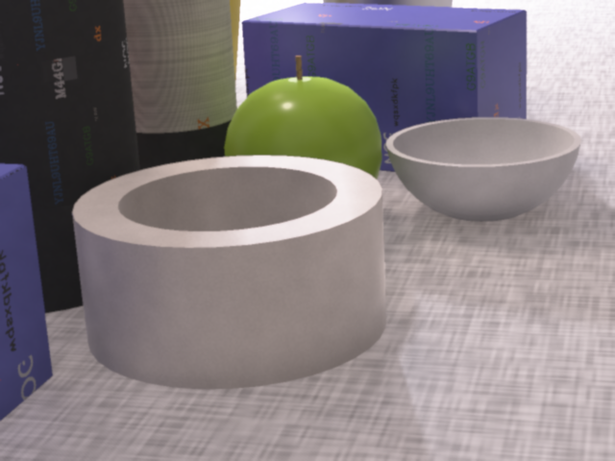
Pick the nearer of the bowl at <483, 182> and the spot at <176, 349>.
The spot at <176, 349>.
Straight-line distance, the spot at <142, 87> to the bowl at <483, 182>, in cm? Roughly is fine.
16 cm.
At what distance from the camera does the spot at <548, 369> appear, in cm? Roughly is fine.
41 cm.
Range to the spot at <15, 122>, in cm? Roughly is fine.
45 cm.
